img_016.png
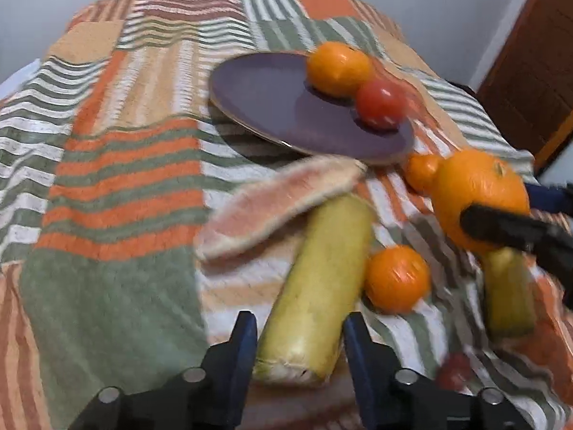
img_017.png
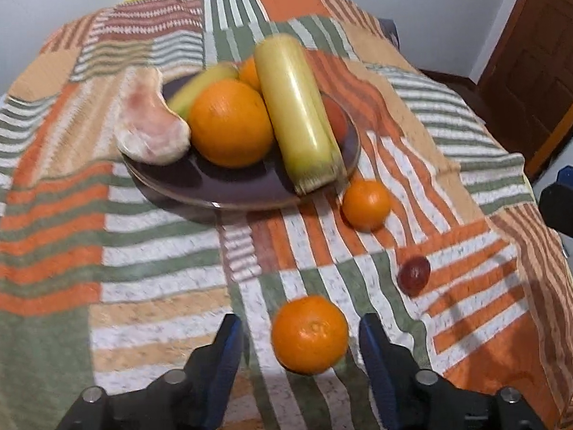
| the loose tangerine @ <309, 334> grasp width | 3.6cm |
